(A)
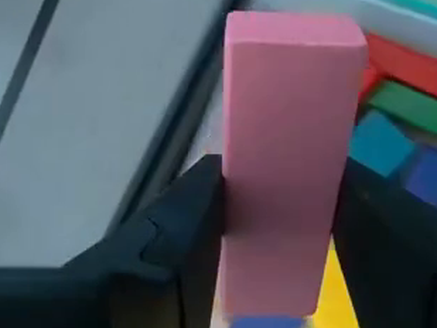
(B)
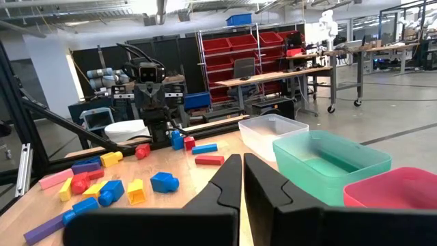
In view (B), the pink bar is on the left.
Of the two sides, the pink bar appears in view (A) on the right.
